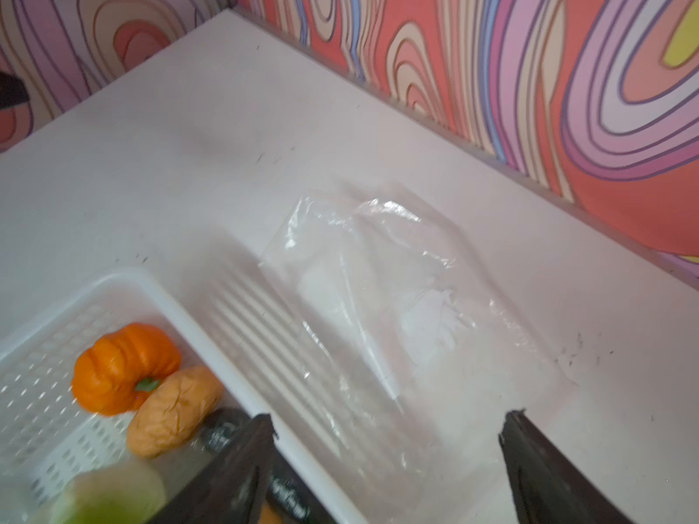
<question>Before approaching the white basket @ 48,441, how far must I move horizontally and vertically to be lined up?</question>
<answer>Left: 33.3 cm; down: 19.1 cm</answer>
<question>Robot, how far forward along the gripper's pointing direction is the white basket @ 48,441 from your fingertips?</question>
<answer>12.4 cm</answer>
